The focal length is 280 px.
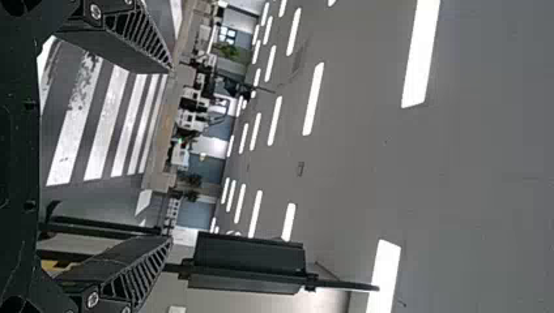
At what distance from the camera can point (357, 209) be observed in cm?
279.5

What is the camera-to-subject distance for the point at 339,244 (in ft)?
9.769

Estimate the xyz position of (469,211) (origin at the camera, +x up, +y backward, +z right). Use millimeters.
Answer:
(-345, -1690, 1157)

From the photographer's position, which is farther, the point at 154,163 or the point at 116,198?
the point at 154,163

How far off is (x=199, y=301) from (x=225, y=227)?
26.207ft

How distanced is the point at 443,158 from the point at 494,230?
0.573m

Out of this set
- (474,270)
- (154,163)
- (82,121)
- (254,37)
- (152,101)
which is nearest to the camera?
(474,270)

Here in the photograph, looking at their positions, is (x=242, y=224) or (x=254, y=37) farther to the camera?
(x=254, y=37)

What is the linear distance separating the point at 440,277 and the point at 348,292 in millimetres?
1048

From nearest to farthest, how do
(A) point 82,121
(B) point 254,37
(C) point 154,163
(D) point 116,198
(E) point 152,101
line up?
(A) point 82,121 < (D) point 116,198 < (E) point 152,101 < (C) point 154,163 < (B) point 254,37

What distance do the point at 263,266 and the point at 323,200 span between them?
1.937m

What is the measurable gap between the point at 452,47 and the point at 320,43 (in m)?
2.994

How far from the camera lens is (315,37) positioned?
5.121 m

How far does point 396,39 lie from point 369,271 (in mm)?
2218

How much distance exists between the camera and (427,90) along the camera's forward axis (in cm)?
223.3

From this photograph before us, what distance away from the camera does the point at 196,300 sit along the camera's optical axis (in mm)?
2218

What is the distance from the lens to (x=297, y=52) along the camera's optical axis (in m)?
6.001

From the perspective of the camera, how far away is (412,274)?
78.49 inches

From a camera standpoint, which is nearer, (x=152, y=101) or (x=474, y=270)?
(x=474, y=270)

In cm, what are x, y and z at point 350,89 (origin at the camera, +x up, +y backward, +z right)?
(80.5, -345.7, 89.4)

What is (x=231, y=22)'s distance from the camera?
11.556 metres

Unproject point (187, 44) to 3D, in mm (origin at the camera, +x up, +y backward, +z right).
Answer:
(2863, -7308, -2338)

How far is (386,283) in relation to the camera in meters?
2.208
